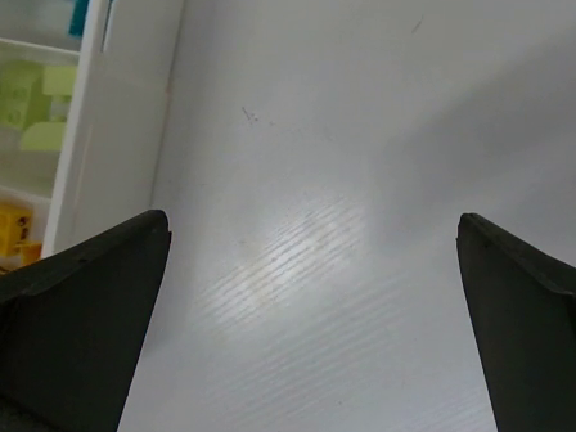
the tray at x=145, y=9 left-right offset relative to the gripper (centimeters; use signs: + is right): -11
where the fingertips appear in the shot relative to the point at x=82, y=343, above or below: above
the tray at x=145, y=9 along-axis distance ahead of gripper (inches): 7
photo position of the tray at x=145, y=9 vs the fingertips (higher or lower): higher
